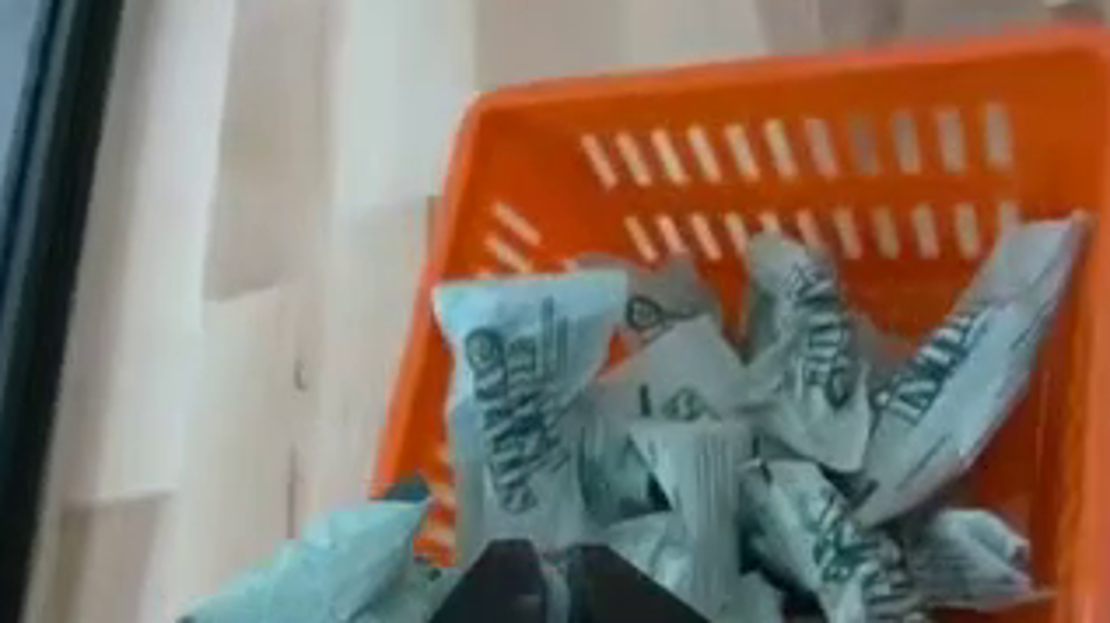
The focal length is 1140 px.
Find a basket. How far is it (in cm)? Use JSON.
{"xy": [887, 152], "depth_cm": 19.0}
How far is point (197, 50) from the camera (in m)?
0.360
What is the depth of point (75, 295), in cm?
34.8
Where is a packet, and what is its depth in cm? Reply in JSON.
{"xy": [950, 397], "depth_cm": 18.4}
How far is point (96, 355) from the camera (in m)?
0.334
